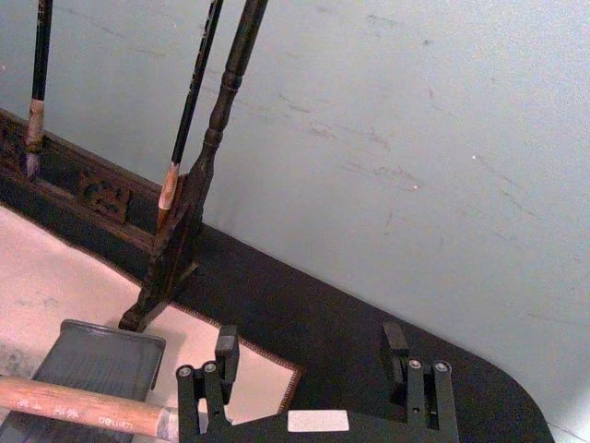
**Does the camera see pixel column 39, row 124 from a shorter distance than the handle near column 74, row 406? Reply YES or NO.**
NO

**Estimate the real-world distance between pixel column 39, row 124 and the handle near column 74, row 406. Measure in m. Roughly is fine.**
0.22 m

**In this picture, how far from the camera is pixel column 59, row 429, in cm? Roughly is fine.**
17 cm

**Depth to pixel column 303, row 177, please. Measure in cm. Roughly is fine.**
42 cm

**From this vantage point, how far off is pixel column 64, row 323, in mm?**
216 mm

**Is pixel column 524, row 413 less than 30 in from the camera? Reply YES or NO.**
YES

